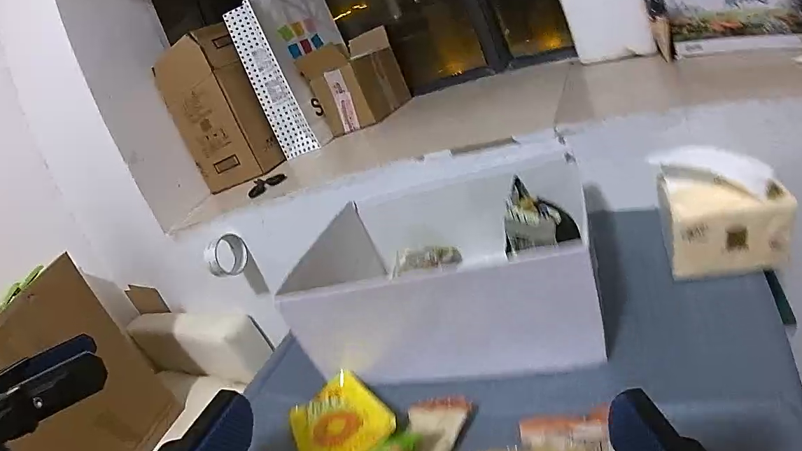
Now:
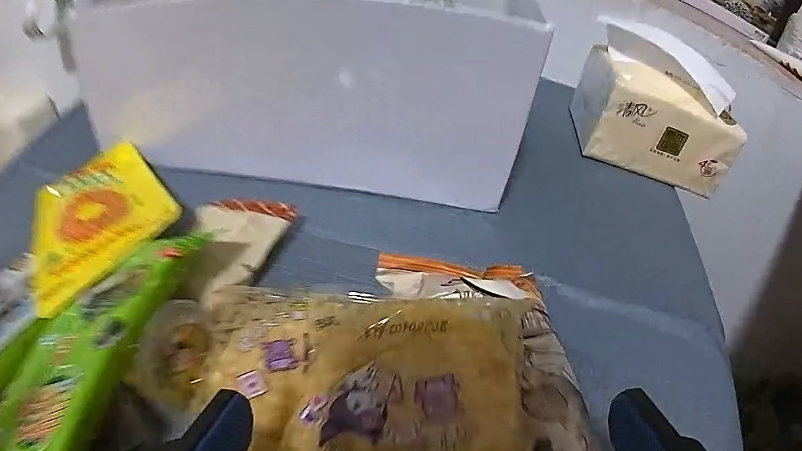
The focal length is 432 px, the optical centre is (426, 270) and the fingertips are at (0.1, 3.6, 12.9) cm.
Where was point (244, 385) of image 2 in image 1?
out of view
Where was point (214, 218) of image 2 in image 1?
[419, 420]
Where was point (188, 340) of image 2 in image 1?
out of view
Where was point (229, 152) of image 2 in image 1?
[418, 369]
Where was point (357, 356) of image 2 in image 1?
out of view
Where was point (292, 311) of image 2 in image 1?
out of view
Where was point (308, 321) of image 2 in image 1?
out of view
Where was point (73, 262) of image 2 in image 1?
out of view
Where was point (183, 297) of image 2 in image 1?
out of view
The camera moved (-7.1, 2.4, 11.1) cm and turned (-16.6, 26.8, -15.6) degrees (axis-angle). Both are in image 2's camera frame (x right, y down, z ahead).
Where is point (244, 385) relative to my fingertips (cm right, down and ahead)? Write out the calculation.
Match in image 1: out of view, so can't triangulate
Depth ≈ 14.7 cm
Right of the camera ≈ -6.8 cm
Down from the camera ≈ 4.3 cm
From the fingertips = (right, down, depth) - fingertips = (-6.8, 4.3, 14.7) - (0.1, 3.6, 12.9) = (-6.9, 0.7, 1.8) cm
Would the fingertips close on that exact spot? no
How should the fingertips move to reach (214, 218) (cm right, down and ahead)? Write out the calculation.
Match in image 1: (419, 420)
Lens distortion: too large to triangulate
Depth ≈ 20.3 cm
Right of the camera ≈ -11.0 cm
Down from the camera ≈ -2.7 cm
From the fingertips = (right, down, depth) - fingertips = (-11.0, -2.7, 20.3) - (0.1, 3.6, 12.9) = (-11.1, -6.3, 7.4) cm
Would the fingertips close on that exact spot? no
